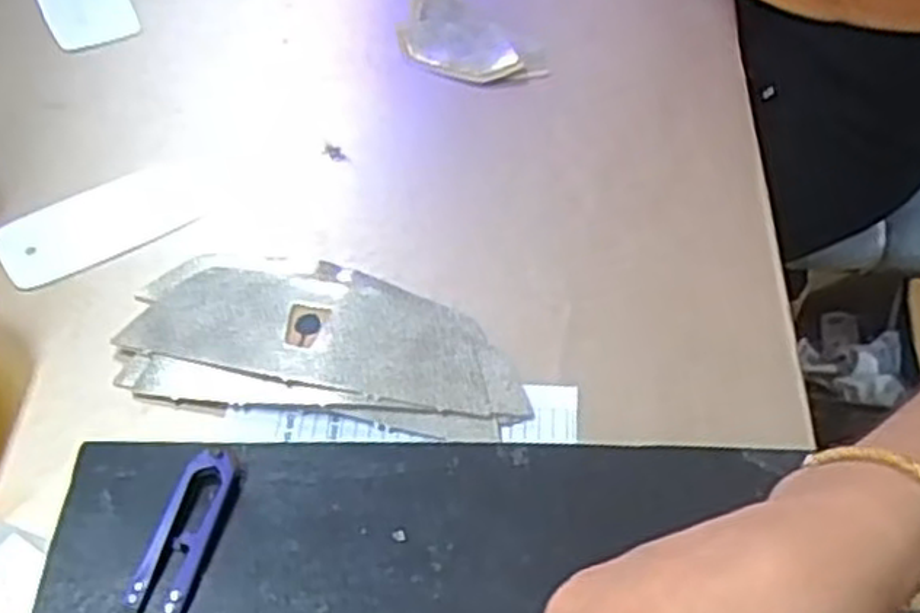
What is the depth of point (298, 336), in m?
0.431
